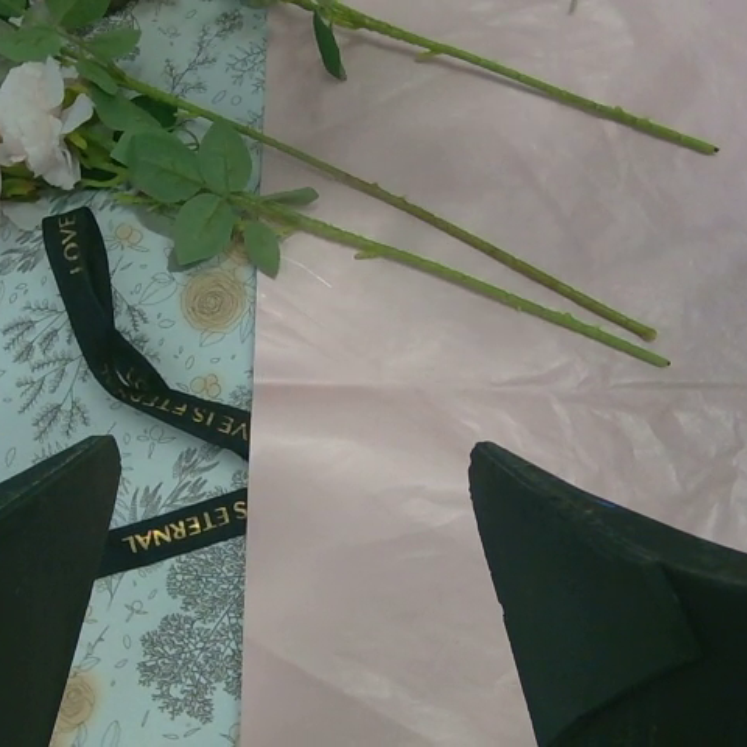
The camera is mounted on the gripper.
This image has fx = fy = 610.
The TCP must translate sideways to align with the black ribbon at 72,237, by thirteen centimetres left.
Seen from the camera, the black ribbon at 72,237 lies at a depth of thirty-four centimetres.
